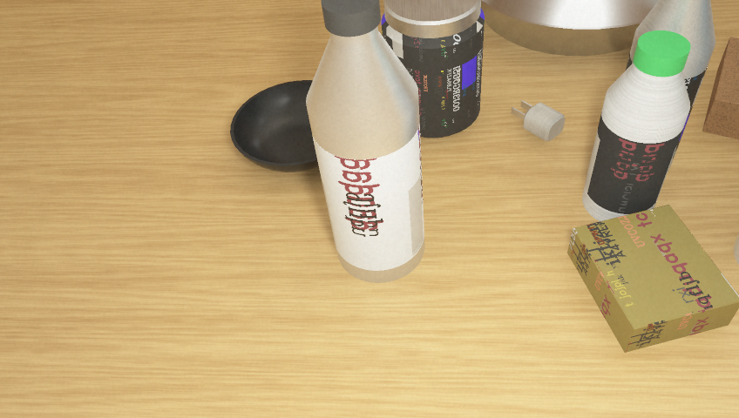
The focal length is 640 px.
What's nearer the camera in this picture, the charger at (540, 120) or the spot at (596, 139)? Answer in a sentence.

The spot at (596, 139) is closer to the camera.

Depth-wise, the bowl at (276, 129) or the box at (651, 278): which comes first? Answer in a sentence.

That would be the box.

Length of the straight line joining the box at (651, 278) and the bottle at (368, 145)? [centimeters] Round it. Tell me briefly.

Close to 20 cm.

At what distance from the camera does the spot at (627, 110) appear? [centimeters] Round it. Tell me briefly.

Estimated at 40 cm.

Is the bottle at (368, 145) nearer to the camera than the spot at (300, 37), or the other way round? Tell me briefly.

The bottle at (368, 145), by the look of it.

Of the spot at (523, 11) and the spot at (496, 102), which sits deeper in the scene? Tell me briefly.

The spot at (523, 11), I'd say.

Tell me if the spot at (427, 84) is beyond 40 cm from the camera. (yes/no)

yes

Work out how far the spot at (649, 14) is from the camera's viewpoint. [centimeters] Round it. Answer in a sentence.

That's 43 cm.

